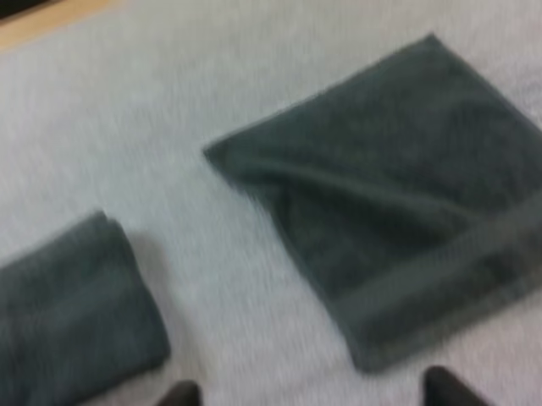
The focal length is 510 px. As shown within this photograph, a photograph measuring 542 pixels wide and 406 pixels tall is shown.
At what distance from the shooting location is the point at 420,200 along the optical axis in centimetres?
33.5

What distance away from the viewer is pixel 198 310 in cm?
32.4

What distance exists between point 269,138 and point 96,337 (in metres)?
0.173

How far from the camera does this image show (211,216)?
0.351 m

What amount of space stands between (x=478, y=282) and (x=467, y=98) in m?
0.135

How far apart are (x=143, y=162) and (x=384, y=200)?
0.173 m

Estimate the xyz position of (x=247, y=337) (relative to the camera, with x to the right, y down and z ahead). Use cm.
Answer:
(-2.1, 7.6, 31.4)

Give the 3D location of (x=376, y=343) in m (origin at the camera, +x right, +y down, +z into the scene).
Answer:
(0.055, 0.077, 0.304)

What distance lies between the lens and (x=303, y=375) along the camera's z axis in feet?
0.994

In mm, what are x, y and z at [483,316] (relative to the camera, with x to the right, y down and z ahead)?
(119, 62, 306)

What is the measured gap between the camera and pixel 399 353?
0.991ft

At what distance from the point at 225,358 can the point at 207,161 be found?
0.456ft

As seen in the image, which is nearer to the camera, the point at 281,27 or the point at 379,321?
the point at 379,321

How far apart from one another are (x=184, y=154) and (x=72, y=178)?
81mm

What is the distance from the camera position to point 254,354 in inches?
12.20

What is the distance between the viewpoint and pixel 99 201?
363 millimetres

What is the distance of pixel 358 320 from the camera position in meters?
0.309

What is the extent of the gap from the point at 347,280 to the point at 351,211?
46 millimetres

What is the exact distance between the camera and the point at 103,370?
1.001ft
